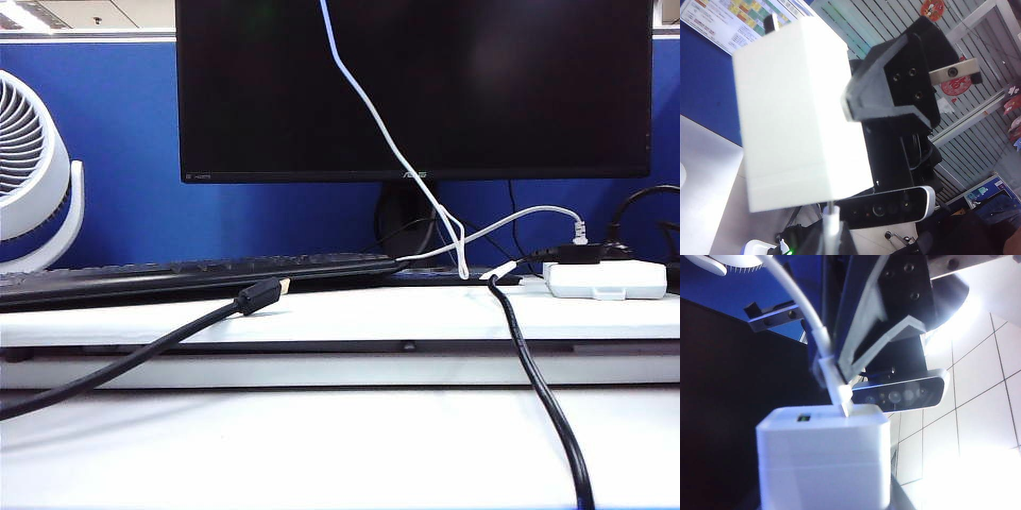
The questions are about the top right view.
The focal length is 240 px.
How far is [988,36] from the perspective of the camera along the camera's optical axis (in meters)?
2.049

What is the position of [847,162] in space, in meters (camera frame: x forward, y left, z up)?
(0.088, 0.003, -0.012)

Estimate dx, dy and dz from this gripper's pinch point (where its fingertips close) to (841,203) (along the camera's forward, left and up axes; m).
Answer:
(0.090, 0.001, -0.020)

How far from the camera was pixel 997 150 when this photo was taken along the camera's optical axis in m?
2.837

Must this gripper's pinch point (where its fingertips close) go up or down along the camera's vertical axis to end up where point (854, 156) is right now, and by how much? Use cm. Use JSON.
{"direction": "up", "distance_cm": 2.7}

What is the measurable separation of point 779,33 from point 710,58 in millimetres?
606

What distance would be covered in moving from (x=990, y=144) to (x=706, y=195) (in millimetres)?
2886

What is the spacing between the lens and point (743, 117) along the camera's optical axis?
9.3 cm

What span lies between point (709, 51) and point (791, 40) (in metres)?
0.605

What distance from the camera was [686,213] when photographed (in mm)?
524

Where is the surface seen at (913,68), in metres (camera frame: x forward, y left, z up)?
(0.155, -0.037, 0.038)

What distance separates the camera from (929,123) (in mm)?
155

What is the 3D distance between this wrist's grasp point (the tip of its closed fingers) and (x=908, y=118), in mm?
76

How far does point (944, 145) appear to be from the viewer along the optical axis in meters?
2.696

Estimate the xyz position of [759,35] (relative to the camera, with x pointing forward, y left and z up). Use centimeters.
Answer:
(57.2, 22.4, 21.8)

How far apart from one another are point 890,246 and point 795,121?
265.5 cm

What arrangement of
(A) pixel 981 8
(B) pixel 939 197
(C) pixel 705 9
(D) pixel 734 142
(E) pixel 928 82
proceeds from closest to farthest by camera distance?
(E) pixel 928 82 → (C) pixel 705 9 → (D) pixel 734 142 → (A) pixel 981 8 → (B) pixel 939 197

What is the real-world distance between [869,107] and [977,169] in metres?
3.293

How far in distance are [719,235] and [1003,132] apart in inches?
114.05

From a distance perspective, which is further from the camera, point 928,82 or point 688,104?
point 688,104

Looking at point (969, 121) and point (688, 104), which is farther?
point (969, 121)

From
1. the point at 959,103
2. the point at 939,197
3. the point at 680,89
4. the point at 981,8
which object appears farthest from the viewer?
the point at 939,197

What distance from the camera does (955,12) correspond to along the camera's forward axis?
1.854 metres

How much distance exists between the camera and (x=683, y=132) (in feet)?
2.113

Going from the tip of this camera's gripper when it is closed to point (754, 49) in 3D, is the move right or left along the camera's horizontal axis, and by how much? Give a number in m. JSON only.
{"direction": "left", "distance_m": 0.030}

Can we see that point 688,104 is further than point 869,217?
Yes

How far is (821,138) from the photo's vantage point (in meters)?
0.080
